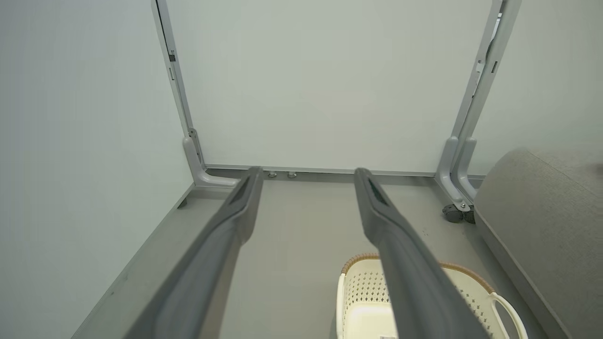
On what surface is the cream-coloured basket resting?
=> The cream-coloured basket is resting on the grey floor.
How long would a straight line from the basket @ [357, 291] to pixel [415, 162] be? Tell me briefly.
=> Estimated: 56 centimeters.
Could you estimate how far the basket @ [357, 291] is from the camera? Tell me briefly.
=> Close to 53 centimeters.
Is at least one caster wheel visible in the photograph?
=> Yes, a dark caster wheel is visible at the foot of a panel stand.
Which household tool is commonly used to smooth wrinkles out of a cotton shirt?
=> A clothes iron.
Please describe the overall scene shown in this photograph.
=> The photograph shows a grey floor enclosed by plain white panels, some of which are held in grey metal frames. Two dark gripper fingers extend into the view from the bottom, with a cream-coloured perforated basket near the one on the right. A light grey upholstered object stands along the right edge.
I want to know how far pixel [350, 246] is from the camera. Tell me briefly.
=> I'd estimate 70 centimeters.
